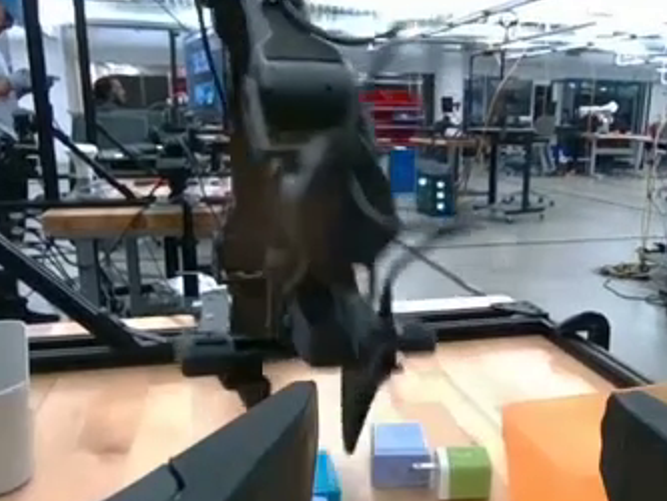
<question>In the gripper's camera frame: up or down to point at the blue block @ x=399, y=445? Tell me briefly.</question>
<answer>Down from the camera's view.</answer>
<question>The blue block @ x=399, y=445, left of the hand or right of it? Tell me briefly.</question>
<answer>Looks like left.</answer>
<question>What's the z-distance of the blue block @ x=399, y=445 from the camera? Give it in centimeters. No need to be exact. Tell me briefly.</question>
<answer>The blue block @ x=399, y=445 sits about 50cm away.</answer>
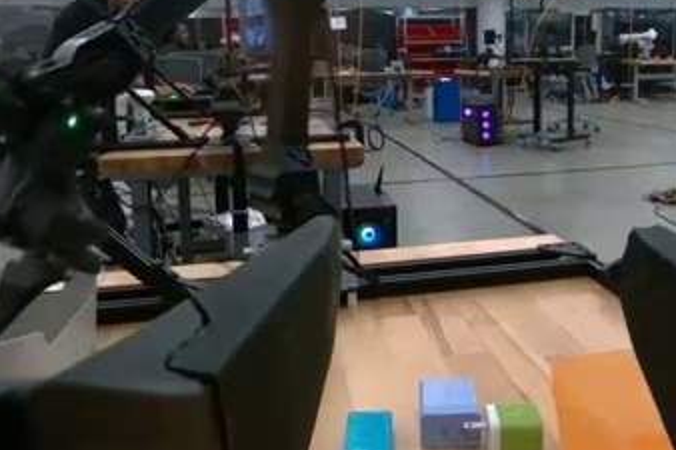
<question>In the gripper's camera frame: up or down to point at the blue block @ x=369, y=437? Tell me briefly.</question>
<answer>Down from the camera's view.</answer>
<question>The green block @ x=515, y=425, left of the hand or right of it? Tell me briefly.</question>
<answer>Looks like right.</answer>
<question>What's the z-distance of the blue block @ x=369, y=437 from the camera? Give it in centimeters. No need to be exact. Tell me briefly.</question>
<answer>The blue block @ x=369, y=437 sits about 47cm away.</answer>
